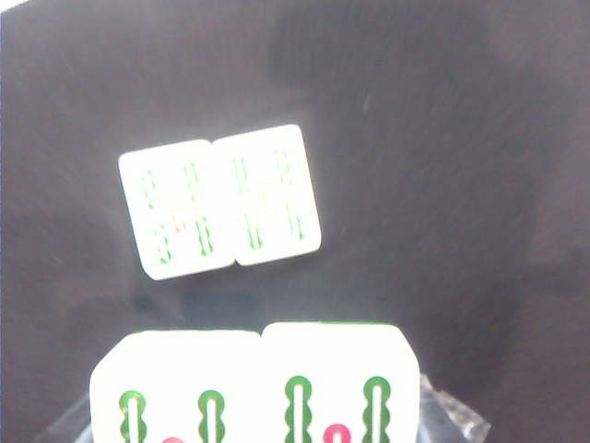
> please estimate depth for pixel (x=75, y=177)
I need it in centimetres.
Approximately 17.5cm.
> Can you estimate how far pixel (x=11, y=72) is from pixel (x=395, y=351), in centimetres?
That's roughly 18.4cm.
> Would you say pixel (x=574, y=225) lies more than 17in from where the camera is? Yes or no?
No
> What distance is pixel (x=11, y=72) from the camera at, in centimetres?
I'd say 17.0cm.
